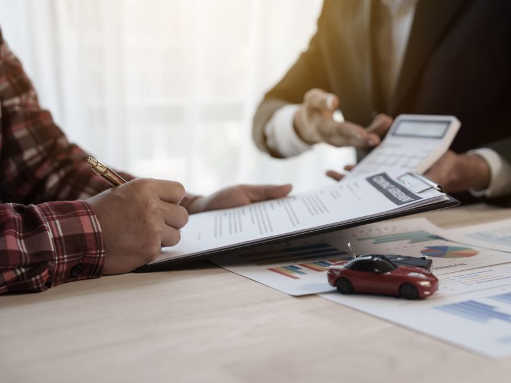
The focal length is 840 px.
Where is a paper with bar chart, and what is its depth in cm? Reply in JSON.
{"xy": [287, 265], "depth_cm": 75.6}
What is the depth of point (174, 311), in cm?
64.5
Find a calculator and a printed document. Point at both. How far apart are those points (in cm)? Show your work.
Calculator: at (410, 145), depth ≈ 101.8 cm
Printed document: at (298, 215), depth ≈ 80.3 cm
Gap across the image ≈ 16.6 cm
Depth gap = 101.8 − 80.3 = 21.5 cm
Total distance = √(gap across the image² + depth gap²) = √(16.6² + 21.5²) = 27.2 cm
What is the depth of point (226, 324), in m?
0.616
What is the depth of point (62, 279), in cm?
72.3
